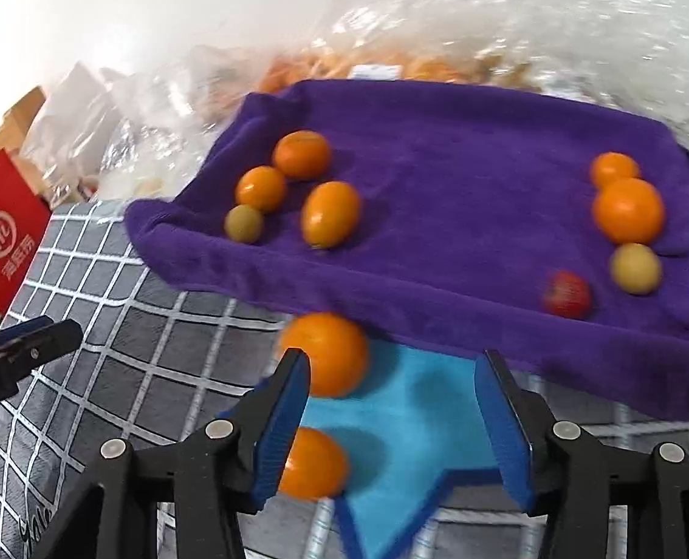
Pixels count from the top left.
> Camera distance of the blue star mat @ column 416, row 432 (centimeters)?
15.2 centimeters
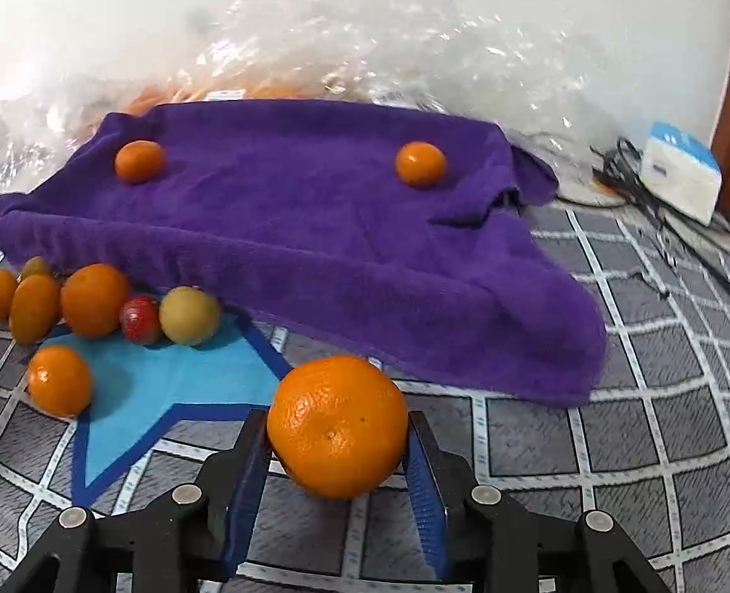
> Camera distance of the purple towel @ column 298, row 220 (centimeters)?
22.4 centimeters
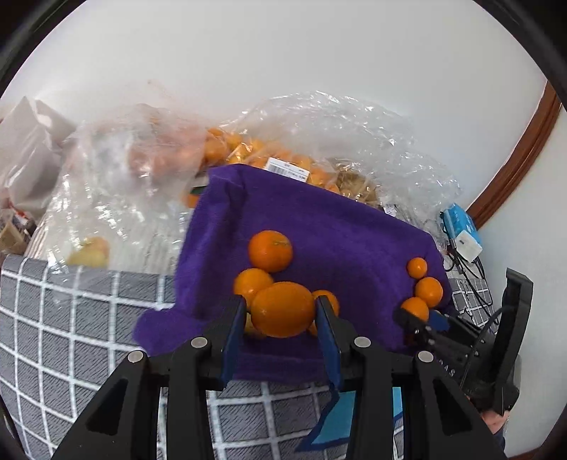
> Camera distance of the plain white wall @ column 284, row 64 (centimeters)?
24.1 centimeters
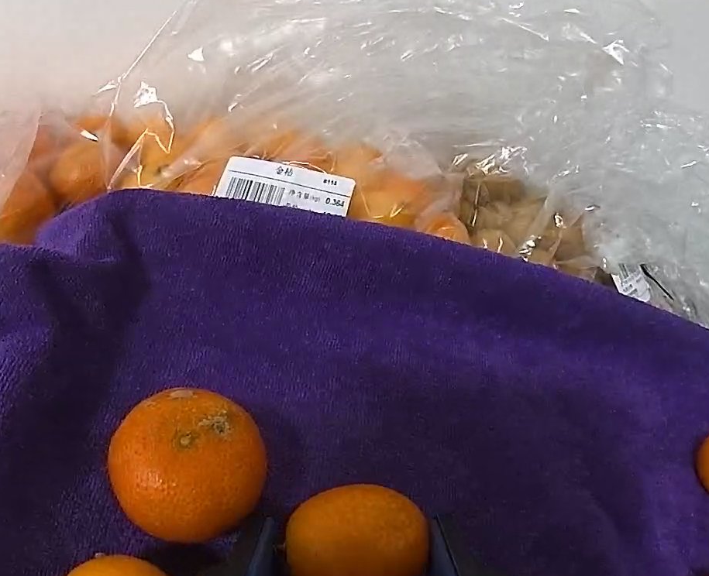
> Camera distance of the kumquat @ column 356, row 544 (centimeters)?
9.4 centimeters
